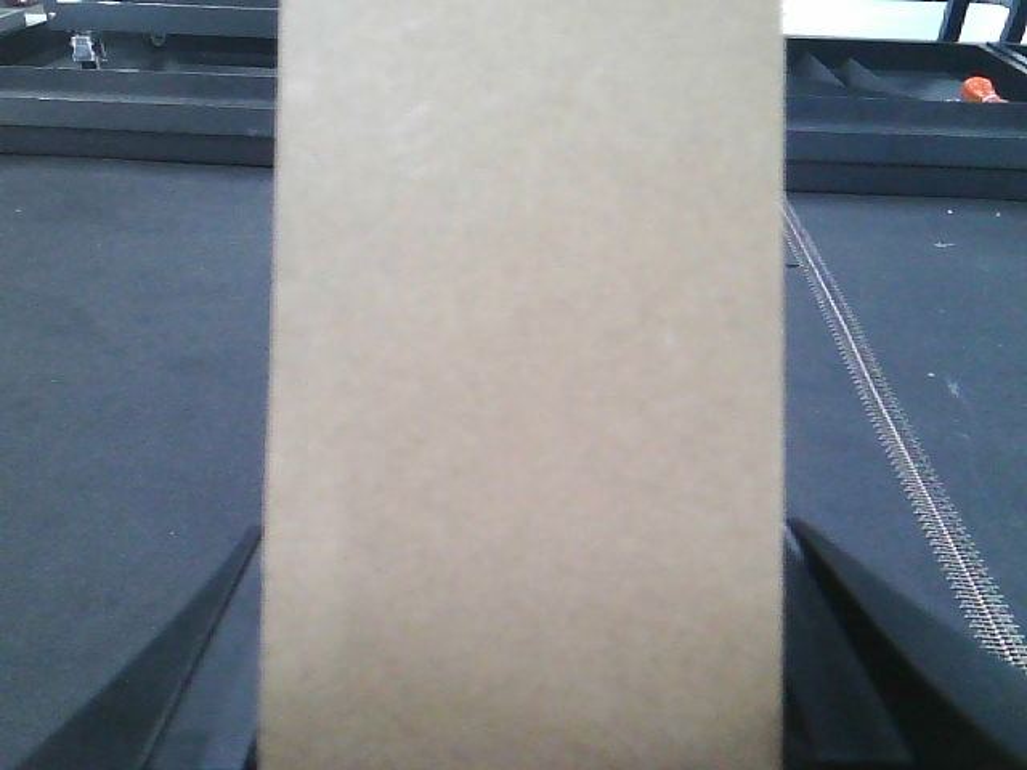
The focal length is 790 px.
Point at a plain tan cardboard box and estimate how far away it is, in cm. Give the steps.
Pixel: (525, 482)
Opposite edges: (273, 384), (780, 384)
Apparent size = 780 - 273 = 507 px
Actual size ~ 5.6 cm
Depth = focal length * actual size / apparent size = 790 * 5.6 / 507 = 8.7 cm
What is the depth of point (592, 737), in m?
0.087
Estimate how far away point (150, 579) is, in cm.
48.5
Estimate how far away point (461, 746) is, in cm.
8.7
